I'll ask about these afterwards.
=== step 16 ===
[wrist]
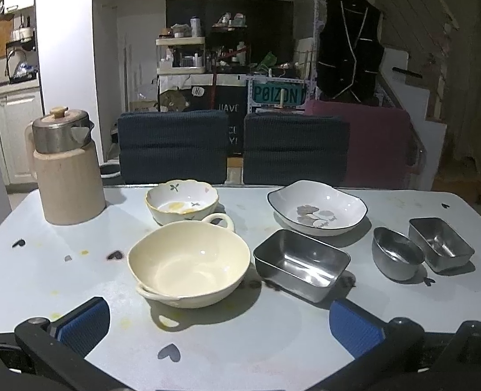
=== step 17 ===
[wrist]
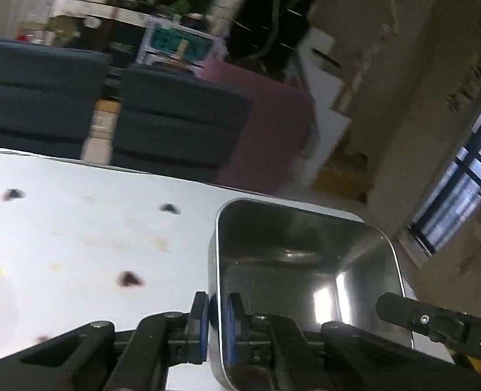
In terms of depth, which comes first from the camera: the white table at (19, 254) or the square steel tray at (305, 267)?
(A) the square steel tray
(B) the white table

A

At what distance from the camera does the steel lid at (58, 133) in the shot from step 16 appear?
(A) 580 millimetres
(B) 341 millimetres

A

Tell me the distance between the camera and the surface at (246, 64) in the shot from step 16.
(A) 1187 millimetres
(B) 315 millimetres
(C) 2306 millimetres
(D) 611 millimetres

C

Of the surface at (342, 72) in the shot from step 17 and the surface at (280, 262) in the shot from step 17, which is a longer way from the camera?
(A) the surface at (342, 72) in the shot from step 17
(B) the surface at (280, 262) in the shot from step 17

A

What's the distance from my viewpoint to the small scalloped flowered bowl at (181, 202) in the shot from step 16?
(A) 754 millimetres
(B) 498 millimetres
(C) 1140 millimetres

A

